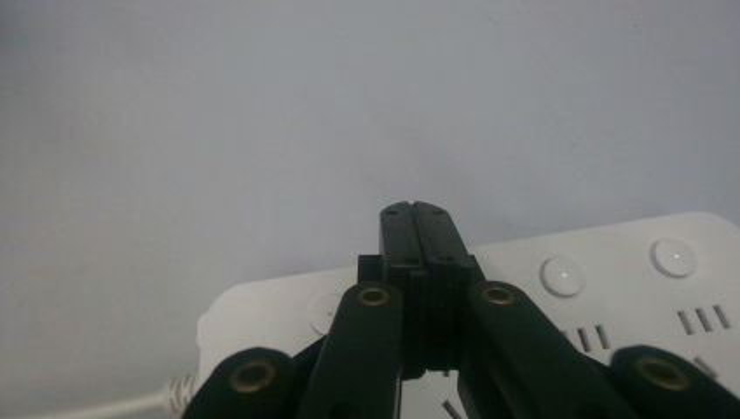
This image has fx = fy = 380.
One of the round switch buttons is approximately 15 mm in width.
